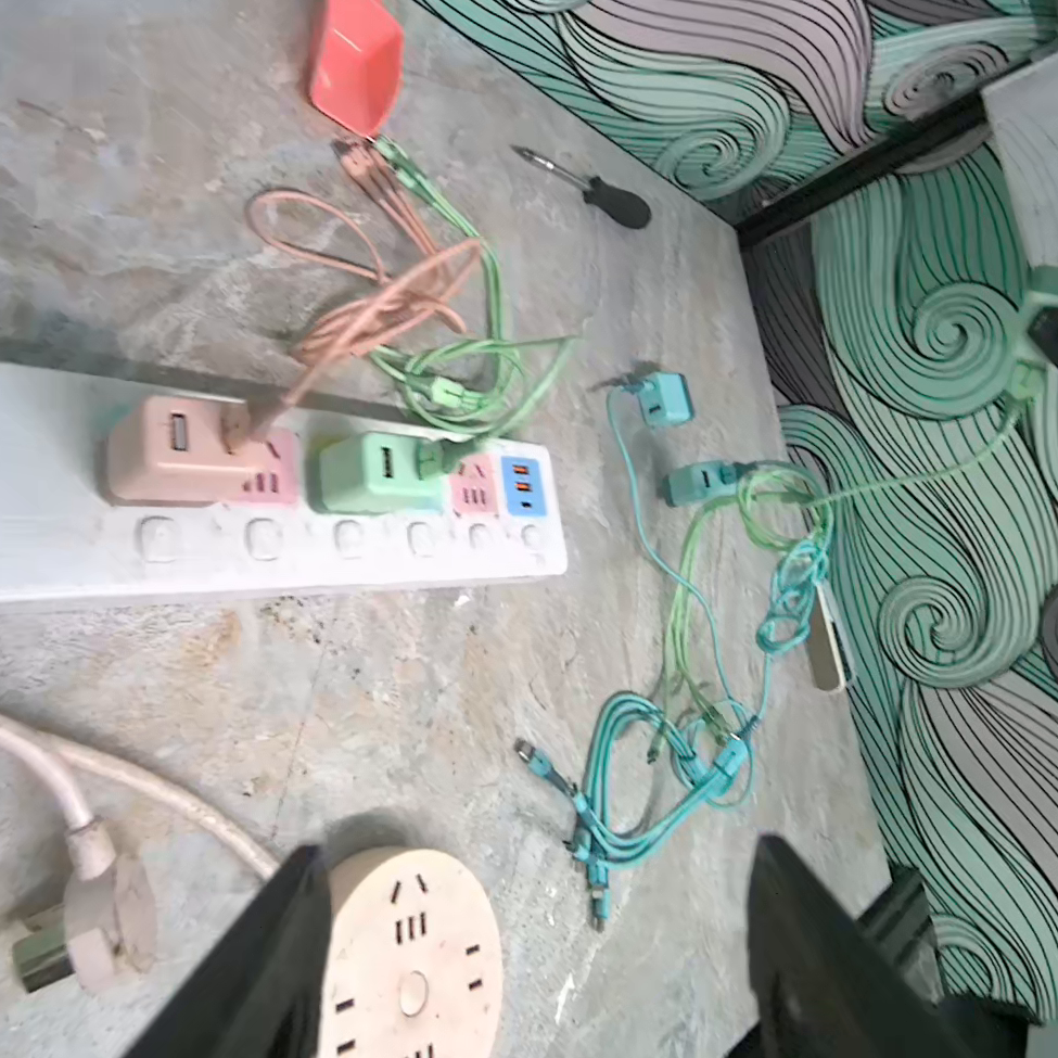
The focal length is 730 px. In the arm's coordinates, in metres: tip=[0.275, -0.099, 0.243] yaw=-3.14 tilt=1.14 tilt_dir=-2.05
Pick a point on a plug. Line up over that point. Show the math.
Plug: pixel (178, 456)
Going straight down, the gripper lands at: (27, 868)
Offset right in the picture ≈ -0.006 m (measured in the arm's xy plane; from this camera angle, the point appears right of the landing spot)
Offset up in the picture ≈ 0.113 m
Picture right, in the arm's axes = (cos(yaw), sin(yaw)) = (cos(-3.14), sin(-3.14)) = (-1.000, -0.002)
Picture up, in the arm's axes = (-sin(yaw), cos(yaw)) = (0.002, -1.000)
Move = offset right × picture right + offset up × picture up = -0.006 × (-1.000, -0.002) + 0.113 × (0.002, -1.000) = (0.006, -0.113) m
New position = tip + move = (0.275, -0.099) + (0.006, -0.113) = (0.281, -0.212) m
Length of the move = √(0.006² + (-0.113)²) = 0.113 m
Lined up before moving (within 0.02 m)? 0.113 ≥ 0.02, so no
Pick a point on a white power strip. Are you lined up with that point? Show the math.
White power strip: pixel (40, 547)
Going straight down, the gripper lands at: (27, 868)
Offset right in the picture ≈ -0.028 m
Offset up in the picture ≈ 0.090 m
Picture right, in the arm's axes = (cos(yaw), sin(yaw)) = (cos(-3.14), sin(-3.14)) = (-1.000, -0.002)
Picture up, in the arm's axes = (-sin(yaw), cos(yaw)) = (0.002, -1.000)
Move = offset right × picture right + offset up × picture up = -0.028 × (-1.000, -0.002) + 0.090 × (0.002, -1.000) = (0.028, -0.090) m
New position = tip + move = (0.275, -0.099) + (0.028, -0.090) = (0.303, -0.189) m
Length of the move = √(0.028² + (-0.090)²) = 0.094 m
Lined up (within 0.02 m)? 0.094 ≥ 0.02, so no
